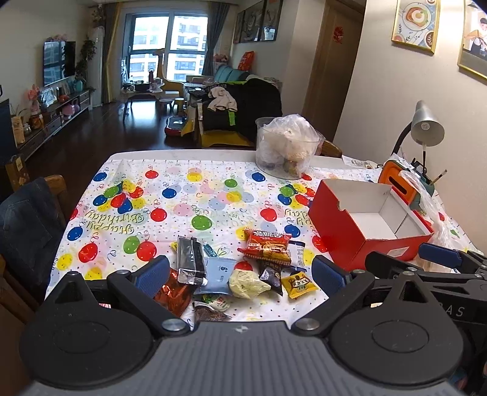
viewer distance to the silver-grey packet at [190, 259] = 36.8 centimetres
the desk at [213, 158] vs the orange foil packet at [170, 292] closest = the orange foil packet
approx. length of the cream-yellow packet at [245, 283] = 6.7 centimetres
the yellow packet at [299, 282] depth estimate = 38.7 centimetres
